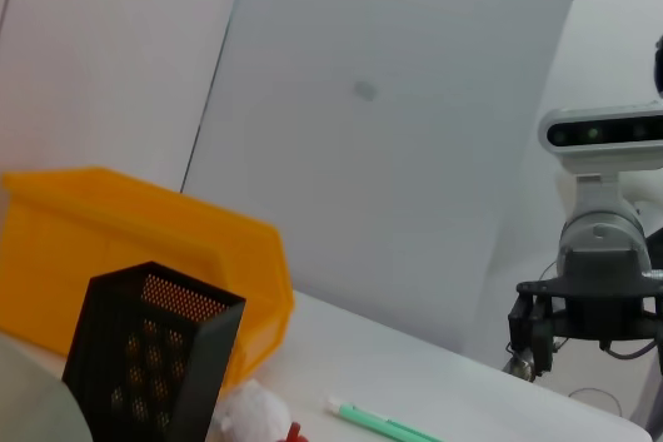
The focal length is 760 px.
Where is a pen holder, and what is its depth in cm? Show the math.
Position in the image: (155, 334)
Endpoints: (74, 337), (221, 379)
Apparent size = sqrt((221 - 74)^2 + (379 - 337)^2) = 153 px
Physical size ≈ 9.2 cm
Distance from the camera = focal length * physical size / apparent size = 760 * 9.2 / 153 = 45.7 cm
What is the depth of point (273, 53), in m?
0.965
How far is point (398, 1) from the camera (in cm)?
92.1
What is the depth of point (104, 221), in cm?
54.9
